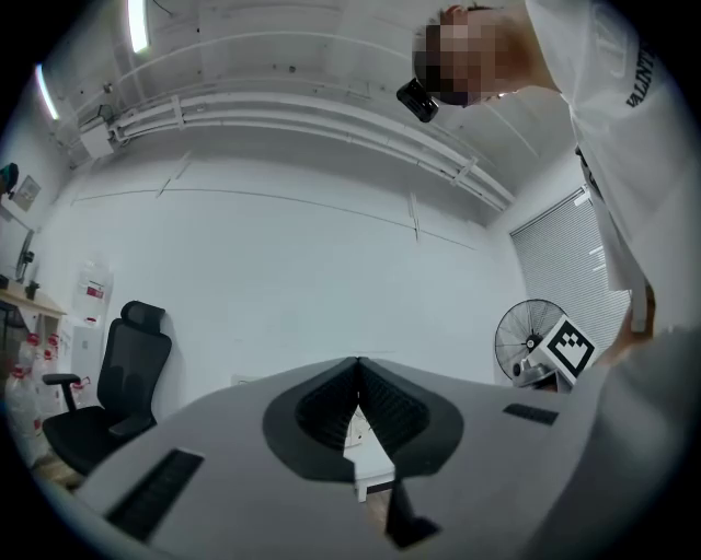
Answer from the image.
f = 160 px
**Please report the distance between the lens and the spot at pixel (256, 222). [cm]**
around 106.2 cm

**Please report the distance between the lens and the spot at pixel (311, 186). [cm]**
around 130.1 cm

**Please report the distance between the lens and the spot at pixel (399, 314). [cm]**
around 111.3 cm

**Please report the distance between the lens and the spot at pixel (289, 323). [cm]**
around 91.3 cm

**Please report the distance between the lens and the spot at pixel (311, 290). [cm]**
around 101.2 cm

**Please report the distance between the lens and the spot at pixel (261, 246). [cm]**
around 101.5 cm

**What's the z-distance of the spot at pixel (496, 288) from the camera, in cm?**
around 154.0 cm

